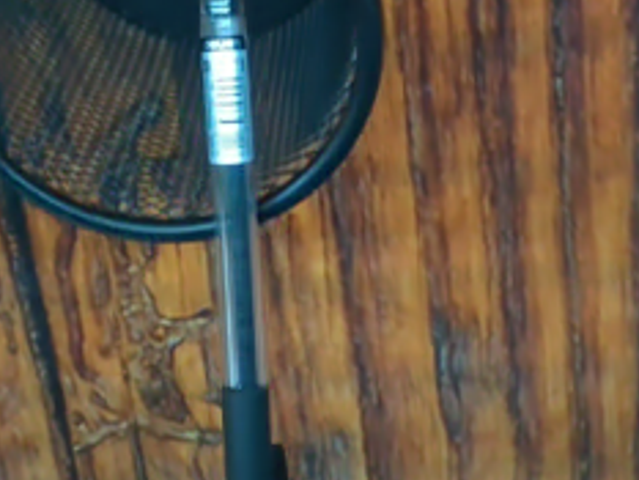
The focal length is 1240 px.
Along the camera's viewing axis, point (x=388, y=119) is 35.2 centimeters out.
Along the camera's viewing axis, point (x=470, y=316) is 39.1 centimeters out.
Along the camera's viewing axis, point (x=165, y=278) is 38.6 centimeters out.
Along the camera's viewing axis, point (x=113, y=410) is 41.7 centimeters out.
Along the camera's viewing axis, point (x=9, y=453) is 43.0 centimeters out.
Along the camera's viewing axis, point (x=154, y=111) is 35.2 centimeters out.
